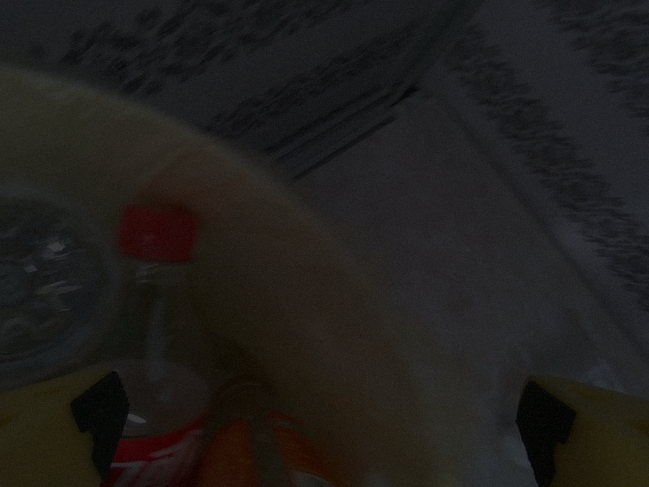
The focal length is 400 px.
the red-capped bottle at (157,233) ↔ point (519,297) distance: 50.0 cm
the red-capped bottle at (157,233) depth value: 15.3 cm
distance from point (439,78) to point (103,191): 53.5 cm
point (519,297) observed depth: 52.3 cm
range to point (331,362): 14.9 cm
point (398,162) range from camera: 52.3 cm
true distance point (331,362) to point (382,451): 3.5 cm
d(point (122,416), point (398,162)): 47.9 cm
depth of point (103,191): 15.2 cm
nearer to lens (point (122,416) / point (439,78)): Point (122,416)
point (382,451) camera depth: 13.6 cm
